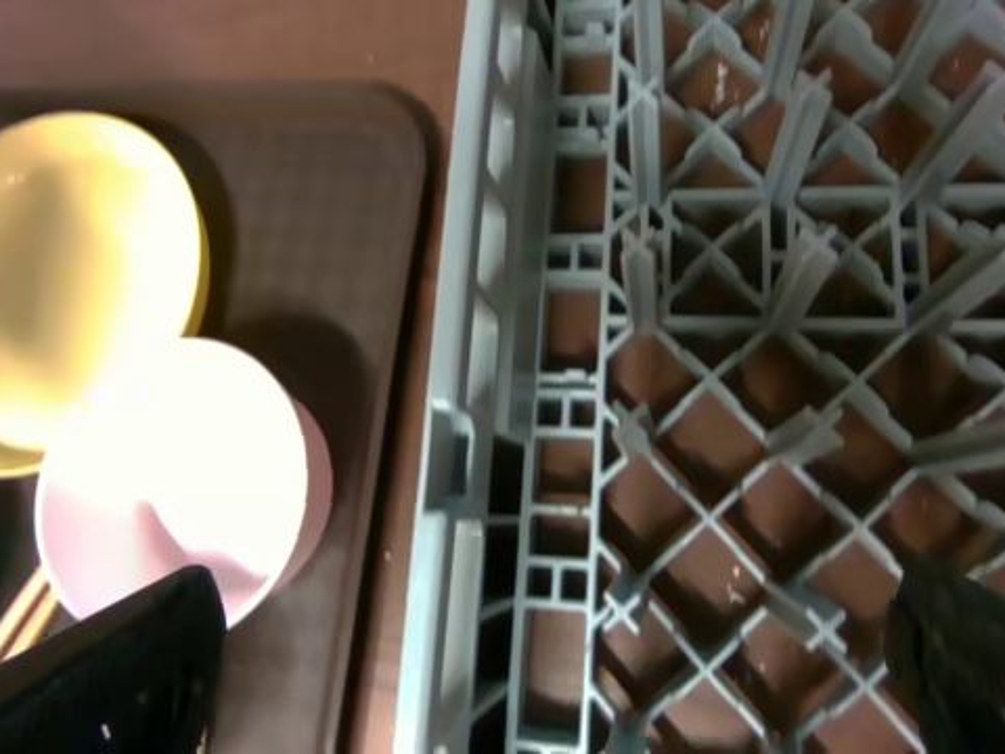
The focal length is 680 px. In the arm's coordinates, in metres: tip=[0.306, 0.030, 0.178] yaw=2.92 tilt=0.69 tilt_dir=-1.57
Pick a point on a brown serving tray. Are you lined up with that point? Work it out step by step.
Brown serving tray: at (302, 156)
Spot straight below the gripper: (627, 572)
Gap right in the image ≈ -0.158 m
Gap up in the image ≈ 0.198 m
Image right, in the arm's axes = (cos(yaw), sin(yaw)) = (cos(2.92), sin(2.92)) = (-0.976, 0.220)
Image up, in the arm's axes = (-sin(yaw), cos(yaw)) = (-0.220, -0.976)
Move = gap right × image right + gap up × image up = -0.158 × (-0.976, 0.220) + 0.198 × (-0.220, -0.976) = (0.111, -0.228) m
New position = tip + move = (0.306, 0.030) + (0.111, -0.228) = (0.417, -0.198) m
Distance to move = √(0.111² + (-0.228)²) = 0.254 m
Lined up (within 0.02 m)? 0.254 ≥ 0.02, so no
